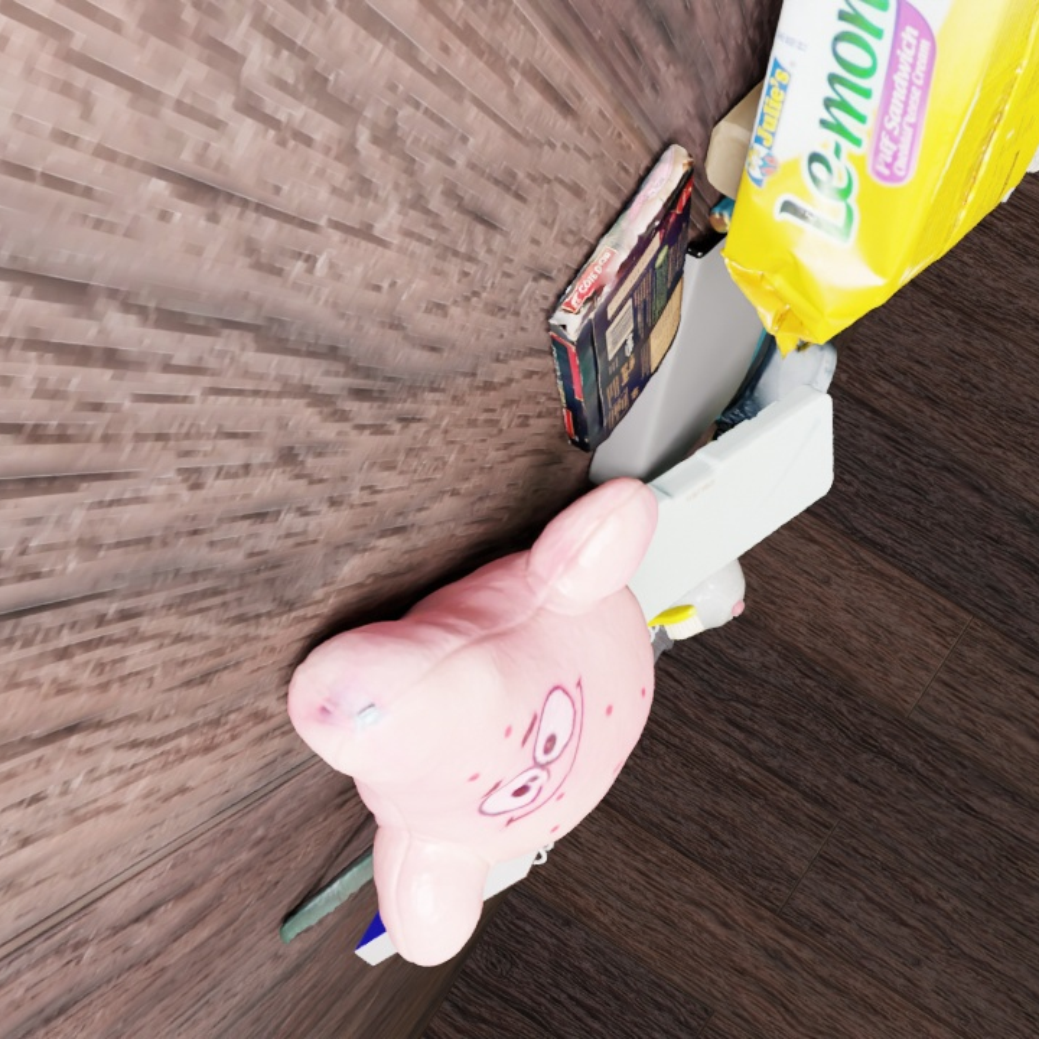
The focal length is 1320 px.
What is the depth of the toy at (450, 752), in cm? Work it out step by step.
Edges: (286, 713), (656, 503)
Physical size ≈ 15.4 cm
Apparent size = √((656 − 286)² + (713 − 503)²) = 425 px
Depth = focal length × physical size / apparent size = 1320 × 15.4 / 425 = 47.8 cm
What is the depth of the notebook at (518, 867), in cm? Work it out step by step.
Edges: (362, 874), (694, 610)
Physical size ≈ 23.6 cm
Apparent size = √((694 − 362)² + (874 − 610)²) = 424 px
Depth = focal length × physical size / apparent size = 1320 × 23.6 / 424 = 73.5 cm
